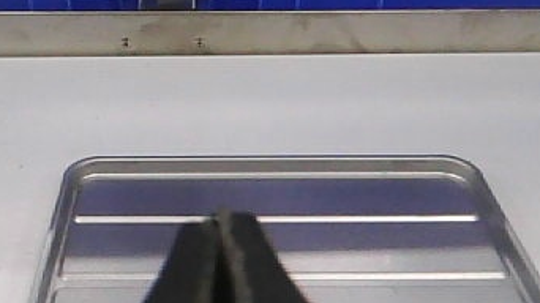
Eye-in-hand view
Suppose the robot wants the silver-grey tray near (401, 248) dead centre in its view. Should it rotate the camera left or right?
right
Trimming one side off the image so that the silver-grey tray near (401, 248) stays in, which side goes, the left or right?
left
